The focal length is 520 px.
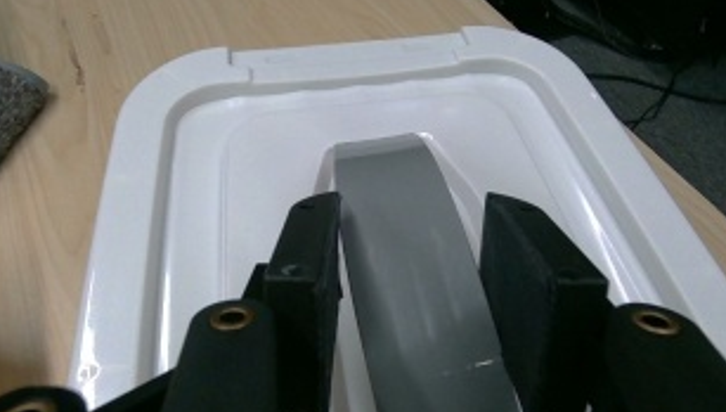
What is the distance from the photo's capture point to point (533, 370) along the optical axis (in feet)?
0.253

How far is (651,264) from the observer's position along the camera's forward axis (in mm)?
148

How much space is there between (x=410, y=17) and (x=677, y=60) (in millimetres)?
1375

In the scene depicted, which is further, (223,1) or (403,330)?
(223,1)

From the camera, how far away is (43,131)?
0.344m

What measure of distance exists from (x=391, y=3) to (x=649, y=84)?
1.287 m

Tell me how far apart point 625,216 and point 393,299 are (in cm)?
10.5

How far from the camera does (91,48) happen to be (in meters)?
0.396

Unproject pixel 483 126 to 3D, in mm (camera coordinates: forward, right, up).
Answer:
(192, 45, 30)

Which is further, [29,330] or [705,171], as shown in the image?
[705,171]

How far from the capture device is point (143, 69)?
384 millimetres

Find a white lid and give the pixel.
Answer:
(180, 150)

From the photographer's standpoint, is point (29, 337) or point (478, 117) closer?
point (478, 117)

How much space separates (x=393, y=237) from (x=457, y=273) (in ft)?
0.046

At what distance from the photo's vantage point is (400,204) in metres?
0.109

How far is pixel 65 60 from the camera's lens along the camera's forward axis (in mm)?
388

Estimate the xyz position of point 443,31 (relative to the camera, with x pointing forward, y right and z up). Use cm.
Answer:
(42.6, 6.7, 14.5)

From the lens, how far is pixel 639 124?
53.38 inches
